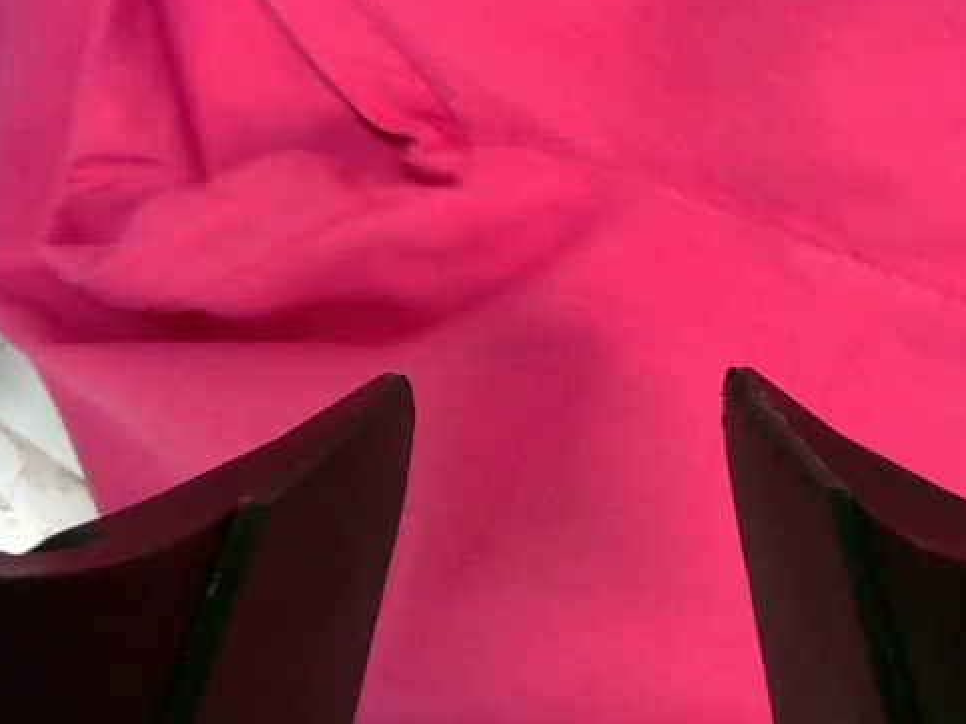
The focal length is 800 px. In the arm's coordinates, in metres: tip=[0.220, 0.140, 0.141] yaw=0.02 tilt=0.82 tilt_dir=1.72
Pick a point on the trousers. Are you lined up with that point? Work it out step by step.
Trousers: at (612, 99)
Going straight down, the gripper lands at: (626, 327)
Offset right in the image ≈ -0.002 m
Offset up in the image ≈ 0.069 m
Image right, in the arm's axes = (cos(yaw), sin(yaw)) = (cos(0.02), sin(0.02)) = (1.000, 0.020)
Image up, in the arm's axes = (-sin(yaw), cos(yaw)) = (-0.020, 1.000)
Move = offset right * image right + offset up * image up = -0.002 * (1.000, 0.020) + 0.069 * (-0.020, 1.000) = (-0.003, 0.069) m
Goal = tip + move = (0.220, 0.140) + (-0.003, 0.069) = (0.217, 0.209) m
Distance to move = sqrt((-0.003)^2 + 0.069^2) = 0.069 m
Lined up (within 0.02 m)? 0.069 >= 0.02, so no
